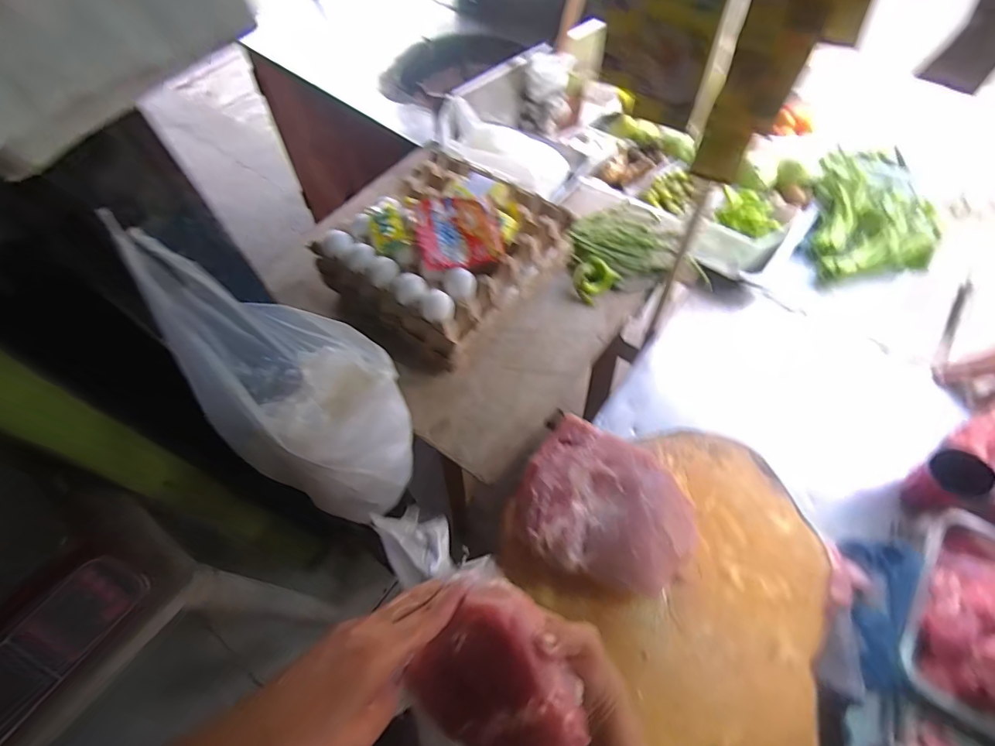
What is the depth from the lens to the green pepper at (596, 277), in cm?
76.6
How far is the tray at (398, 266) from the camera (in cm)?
73.3
